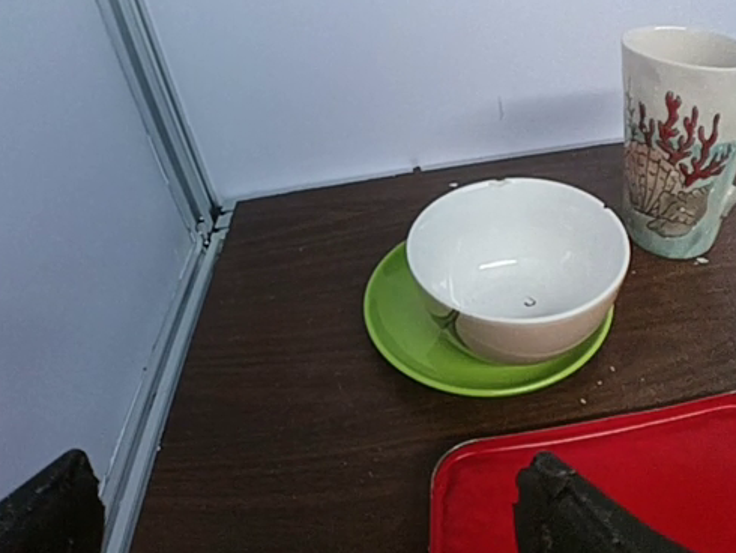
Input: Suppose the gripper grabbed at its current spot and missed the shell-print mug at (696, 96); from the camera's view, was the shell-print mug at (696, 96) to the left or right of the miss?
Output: Right
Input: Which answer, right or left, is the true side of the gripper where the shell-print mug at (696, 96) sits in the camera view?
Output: Right
